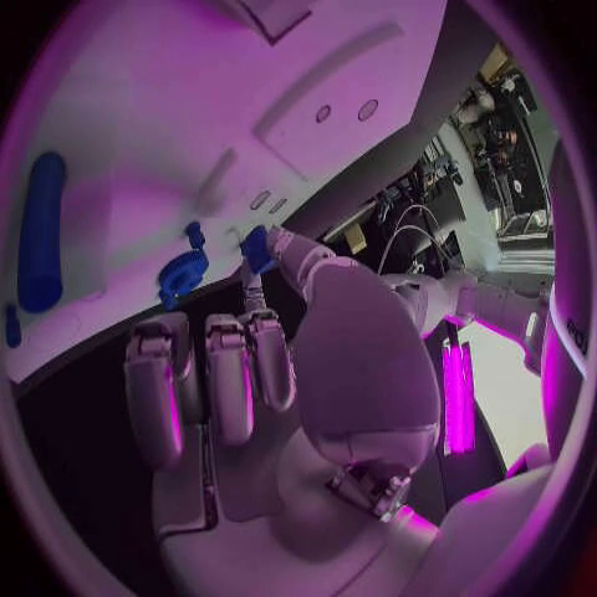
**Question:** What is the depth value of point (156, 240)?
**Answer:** 0.104 meters

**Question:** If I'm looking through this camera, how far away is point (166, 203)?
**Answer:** 0.083 meters

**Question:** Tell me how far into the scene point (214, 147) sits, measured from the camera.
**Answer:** 0.075 meters

